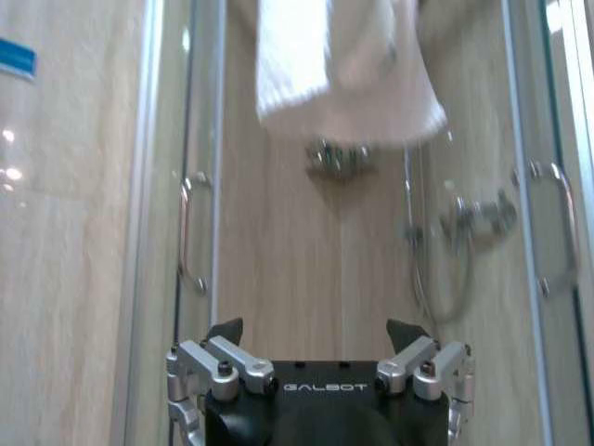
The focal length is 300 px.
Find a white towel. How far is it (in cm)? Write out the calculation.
Location: (345, 90)
Edges: (257, 72), (426, 72)
Apparent size = 426 - 257 = 169 px
True size ≈ 22.4 cm
Distance from the camera = focal length * true size / apparent size = 300 * 22.4 / 169 = 39.8 cm
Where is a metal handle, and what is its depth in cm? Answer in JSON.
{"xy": [200, 180], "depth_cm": 54.2}
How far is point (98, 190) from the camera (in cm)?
81.9
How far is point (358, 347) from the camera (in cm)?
124.9
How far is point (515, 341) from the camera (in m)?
0.843
